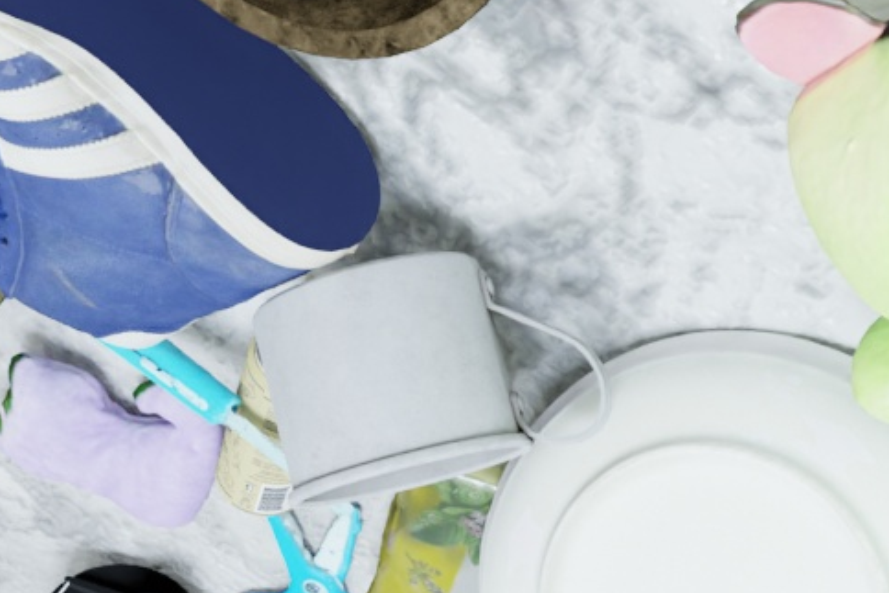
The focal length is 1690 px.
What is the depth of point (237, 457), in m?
0.635
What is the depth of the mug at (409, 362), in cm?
56.4
